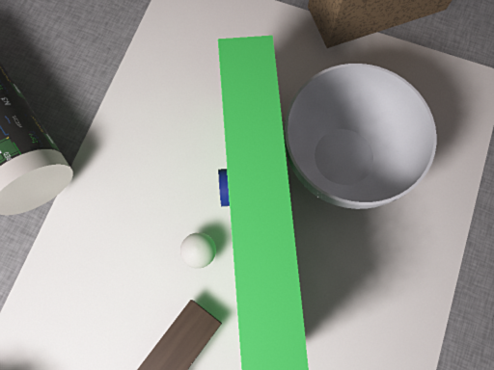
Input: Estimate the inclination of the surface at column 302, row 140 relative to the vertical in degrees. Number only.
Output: 41
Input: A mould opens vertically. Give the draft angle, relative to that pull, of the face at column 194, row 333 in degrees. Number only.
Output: 90
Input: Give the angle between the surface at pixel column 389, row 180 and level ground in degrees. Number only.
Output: 53
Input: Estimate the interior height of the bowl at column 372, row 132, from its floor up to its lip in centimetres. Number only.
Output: 5.8
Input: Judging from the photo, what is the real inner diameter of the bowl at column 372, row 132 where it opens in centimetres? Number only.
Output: 10.8
